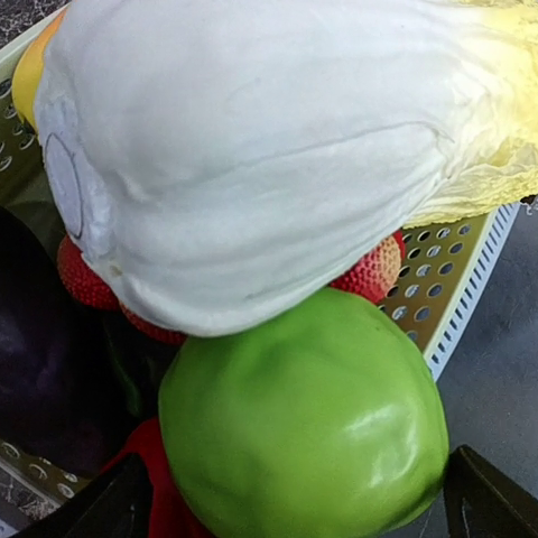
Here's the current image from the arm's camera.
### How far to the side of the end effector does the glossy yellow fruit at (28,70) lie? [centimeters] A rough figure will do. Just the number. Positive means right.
-9

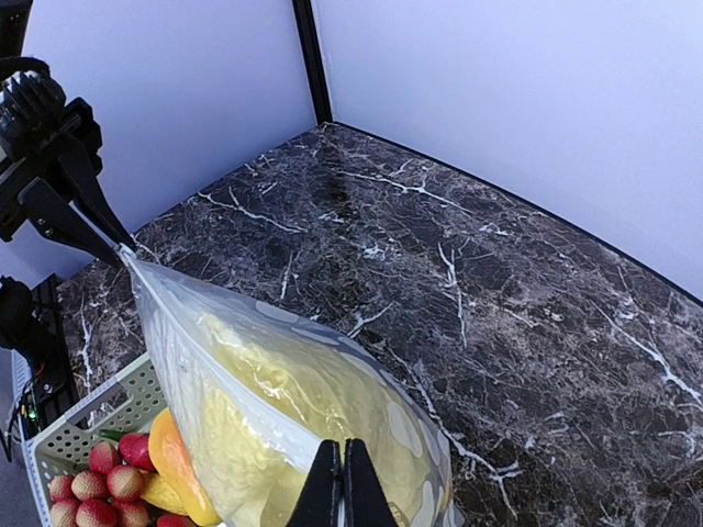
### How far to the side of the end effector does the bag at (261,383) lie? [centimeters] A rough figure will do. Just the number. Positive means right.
-3

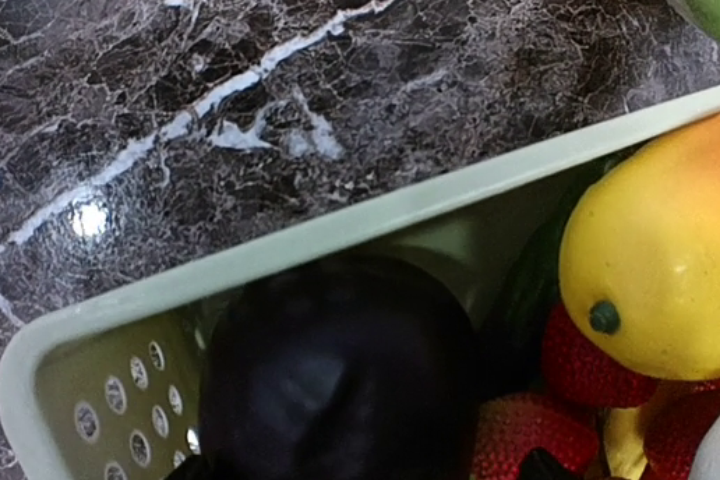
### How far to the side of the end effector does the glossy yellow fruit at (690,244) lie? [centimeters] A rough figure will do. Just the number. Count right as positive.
6

